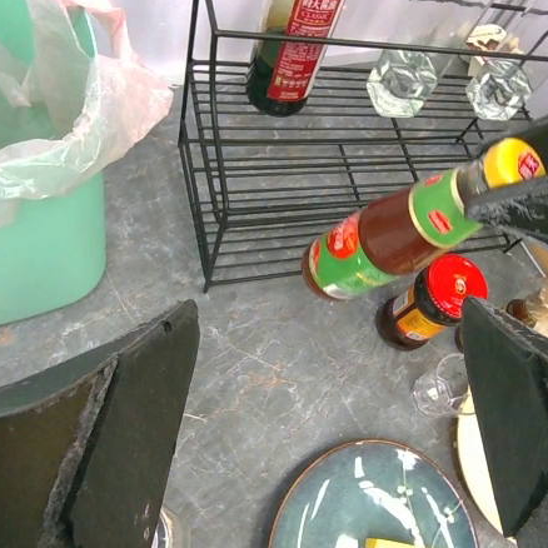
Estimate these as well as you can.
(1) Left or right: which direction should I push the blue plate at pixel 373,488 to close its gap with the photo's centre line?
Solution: Left
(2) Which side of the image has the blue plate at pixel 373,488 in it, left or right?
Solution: Right
